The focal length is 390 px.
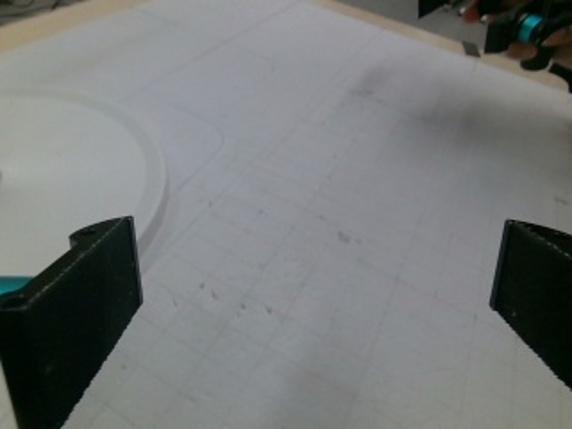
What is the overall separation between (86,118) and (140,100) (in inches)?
2.17

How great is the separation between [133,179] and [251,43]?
25.9 cm

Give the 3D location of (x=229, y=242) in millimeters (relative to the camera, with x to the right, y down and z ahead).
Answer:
(-34, 17, 235)

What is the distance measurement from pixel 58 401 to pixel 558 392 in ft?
0.78

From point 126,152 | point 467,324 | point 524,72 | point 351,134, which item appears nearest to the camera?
point 467,324

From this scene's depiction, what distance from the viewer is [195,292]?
0.21 meters

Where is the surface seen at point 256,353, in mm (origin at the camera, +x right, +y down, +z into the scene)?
(-15, 68, 191)

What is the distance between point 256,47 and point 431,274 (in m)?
0.31

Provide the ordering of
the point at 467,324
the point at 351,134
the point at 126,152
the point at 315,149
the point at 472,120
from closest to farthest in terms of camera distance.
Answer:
the point at 467,324
the point at 126,152
the point at 315,149
the point at 351,134
the point at 472,120

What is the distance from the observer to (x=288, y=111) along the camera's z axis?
0.35m

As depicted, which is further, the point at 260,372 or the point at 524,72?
the point at 524,72

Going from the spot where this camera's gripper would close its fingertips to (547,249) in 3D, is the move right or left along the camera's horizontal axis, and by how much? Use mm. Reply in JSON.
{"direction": "right", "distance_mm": 46}

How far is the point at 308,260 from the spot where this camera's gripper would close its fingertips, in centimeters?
12.4

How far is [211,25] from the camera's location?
1.467 feet

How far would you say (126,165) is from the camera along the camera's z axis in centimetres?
25.1

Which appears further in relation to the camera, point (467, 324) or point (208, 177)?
point (208, 177)

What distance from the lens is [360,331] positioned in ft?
0.68

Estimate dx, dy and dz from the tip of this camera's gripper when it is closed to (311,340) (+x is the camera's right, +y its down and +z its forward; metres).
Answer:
(0.006, 0.058, 0.087)

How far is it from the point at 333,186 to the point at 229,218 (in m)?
0.08

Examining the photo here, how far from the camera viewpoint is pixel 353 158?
31.5 cm

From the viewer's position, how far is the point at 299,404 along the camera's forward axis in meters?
0.18

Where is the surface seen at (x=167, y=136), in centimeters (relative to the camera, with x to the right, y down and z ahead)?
(-9.1, -5.9, 29.4)

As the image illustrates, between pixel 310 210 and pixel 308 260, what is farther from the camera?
pixel 310 210

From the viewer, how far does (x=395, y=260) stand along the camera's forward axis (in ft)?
0.81

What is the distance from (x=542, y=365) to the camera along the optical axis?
0.21m

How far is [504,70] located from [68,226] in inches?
20.89

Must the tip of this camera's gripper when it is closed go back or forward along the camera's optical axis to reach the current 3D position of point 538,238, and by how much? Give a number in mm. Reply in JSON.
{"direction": "back", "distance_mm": 31}
